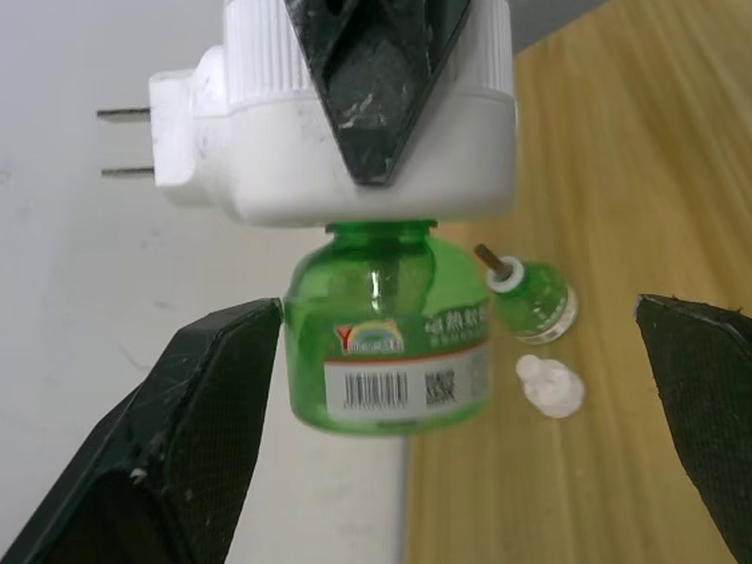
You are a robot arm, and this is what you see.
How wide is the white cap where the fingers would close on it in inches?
~1.1 in
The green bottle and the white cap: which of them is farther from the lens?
the white cap
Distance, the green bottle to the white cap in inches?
~8.2 in
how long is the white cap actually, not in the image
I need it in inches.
~1.6 in
